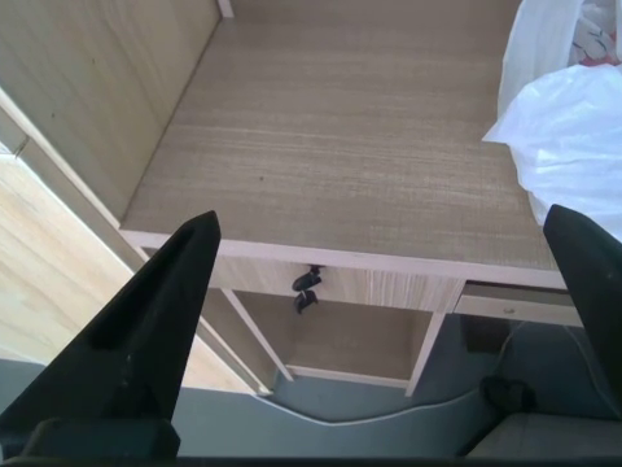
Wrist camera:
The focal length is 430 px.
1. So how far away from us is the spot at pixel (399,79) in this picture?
The estimated depth of the spot at pixel (399,79) from the camera is 436 millimetres.
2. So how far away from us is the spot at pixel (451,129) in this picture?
The estimated depth of the spot at pixel (451,129) from the camera is 389 millimetres.
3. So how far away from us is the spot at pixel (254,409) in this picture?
The estimated depth of the spot at pixel (254,409) from the camera is 900 millimetres.
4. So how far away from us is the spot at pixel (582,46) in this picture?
The estimated depth of the spot at pixel (582,46) from the camera is 432 millimetres.
